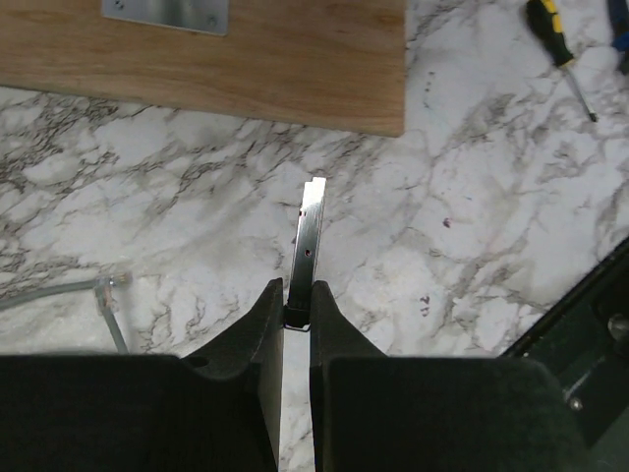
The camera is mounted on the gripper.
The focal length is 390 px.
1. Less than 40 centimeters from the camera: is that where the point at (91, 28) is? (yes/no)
yes
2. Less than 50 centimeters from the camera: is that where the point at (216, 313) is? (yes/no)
yes
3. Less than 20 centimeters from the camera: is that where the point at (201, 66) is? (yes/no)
no
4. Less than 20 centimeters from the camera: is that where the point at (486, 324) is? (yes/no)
no
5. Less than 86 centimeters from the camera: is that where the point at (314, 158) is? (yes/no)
yes
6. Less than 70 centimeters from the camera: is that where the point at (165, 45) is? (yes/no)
yes
